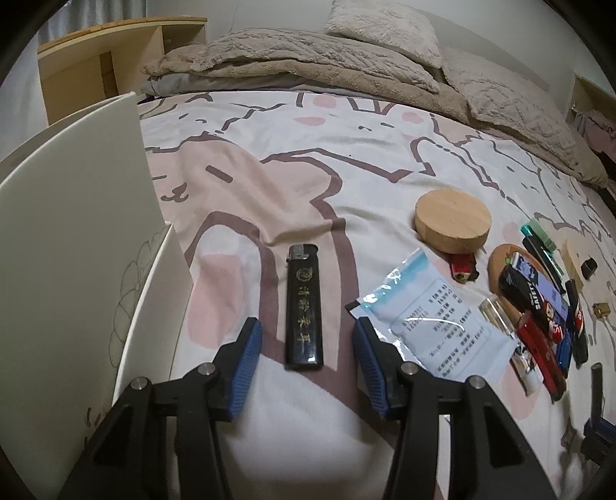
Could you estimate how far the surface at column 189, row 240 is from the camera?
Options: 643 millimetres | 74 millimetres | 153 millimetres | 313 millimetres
153 millimetres
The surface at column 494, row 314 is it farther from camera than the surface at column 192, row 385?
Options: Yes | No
Yes
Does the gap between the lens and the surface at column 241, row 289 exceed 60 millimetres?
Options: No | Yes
Yes
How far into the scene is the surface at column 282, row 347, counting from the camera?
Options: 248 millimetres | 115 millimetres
115 millimetres
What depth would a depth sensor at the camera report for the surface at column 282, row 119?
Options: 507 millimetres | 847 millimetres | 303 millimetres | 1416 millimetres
303 millimetres
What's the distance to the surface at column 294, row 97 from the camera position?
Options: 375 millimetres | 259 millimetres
375 millimetres
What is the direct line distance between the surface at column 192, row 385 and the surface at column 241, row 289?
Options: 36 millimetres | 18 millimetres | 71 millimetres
71 millimetres
